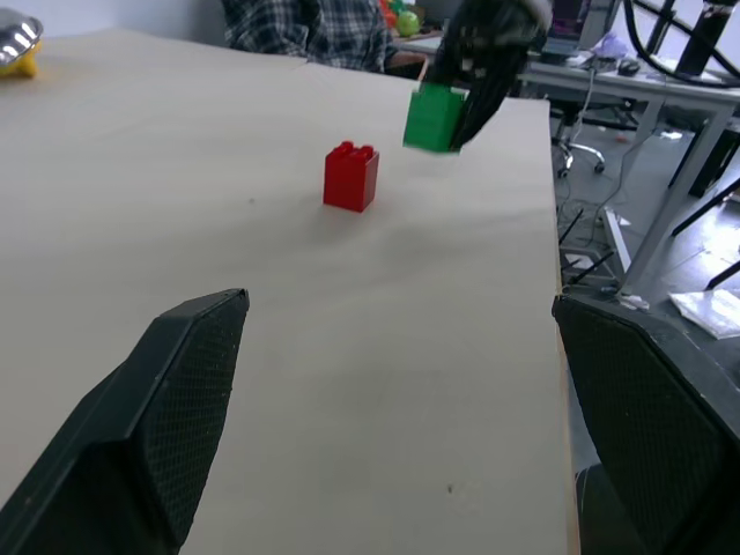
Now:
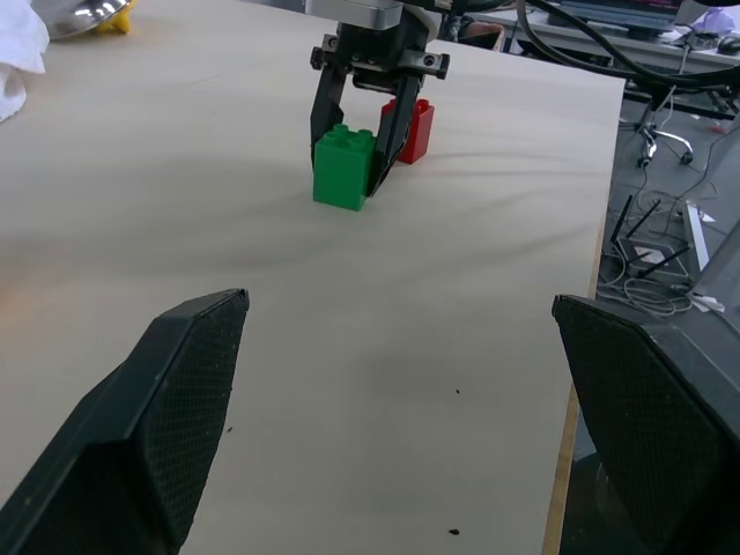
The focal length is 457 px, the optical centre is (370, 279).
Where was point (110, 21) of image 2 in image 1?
[13, 65]
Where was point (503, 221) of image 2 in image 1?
[458, 264]
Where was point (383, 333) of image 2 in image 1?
[353, 411]
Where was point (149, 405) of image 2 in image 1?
on the gripper
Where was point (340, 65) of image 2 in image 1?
moved
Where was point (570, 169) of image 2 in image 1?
[513, 201]
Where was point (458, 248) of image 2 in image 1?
[417, 299]
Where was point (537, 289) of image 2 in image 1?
[502, 338]
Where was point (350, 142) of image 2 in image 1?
moved
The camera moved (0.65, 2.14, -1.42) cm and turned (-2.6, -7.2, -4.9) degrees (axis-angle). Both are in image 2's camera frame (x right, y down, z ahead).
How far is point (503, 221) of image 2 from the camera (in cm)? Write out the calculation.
In image 1: (458, 264)
Lens distortion: small
Without the rotation = (458, 264) rotated by (2.6, 7.2, 4.9) degrees = (521, 253)
Shift in y = 253 - 221 = 32 px
Pixels from centre = 253 - 279 = -26 px
Depth = (focal length × move down - pixels from centre × move ahead) / shift = (457 × 2.14 - (-26) × (-1.42)) / 32 = (977.98 - 36.92) / 32 = 941.06 / 32 = 29.4 cm
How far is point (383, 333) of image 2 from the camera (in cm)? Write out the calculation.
In image 1: (353, 411)
Lens distortion: small
Without the rotation = (353, 411) rotated by (2.6, 7.2, 4.9) degrees = (400, 390)
Shift in y = 390 - 333 = 57 px
Pixels from centre = 390 - 279 = 111 px
Depth = (focal length × move down - pixels from centre × move ahead) / shift = (457 × 2.14 - 111 × (-1.42)) / 57 = (977.98 - (-157.62)) / 57 = 1135.6 / 57 = 19.9 cm
